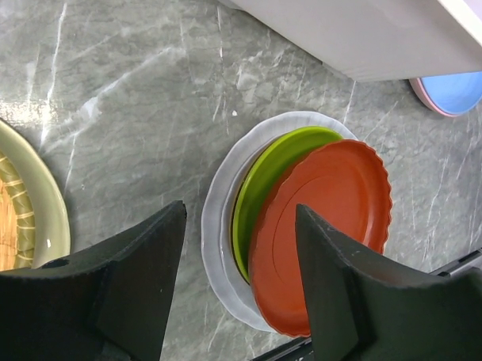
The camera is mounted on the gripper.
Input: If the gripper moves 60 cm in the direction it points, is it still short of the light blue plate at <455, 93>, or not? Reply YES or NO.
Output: NO
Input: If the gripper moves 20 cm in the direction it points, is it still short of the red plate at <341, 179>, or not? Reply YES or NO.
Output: NO
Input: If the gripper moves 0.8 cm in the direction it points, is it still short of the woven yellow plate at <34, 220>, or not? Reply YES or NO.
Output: YES
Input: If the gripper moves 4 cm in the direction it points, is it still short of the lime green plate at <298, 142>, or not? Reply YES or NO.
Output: YES
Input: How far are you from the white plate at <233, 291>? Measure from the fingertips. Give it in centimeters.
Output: 13.0 cm.
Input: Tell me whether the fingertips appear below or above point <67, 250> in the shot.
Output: In the shot, the fingertips are above point <67, 250>.
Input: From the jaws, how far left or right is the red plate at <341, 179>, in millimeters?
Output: Roughly 85 mm to the right for the red plate at <341, 179>.
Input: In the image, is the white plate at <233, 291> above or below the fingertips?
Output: The white plate at <233, 291> appears below the fingertips in the image.
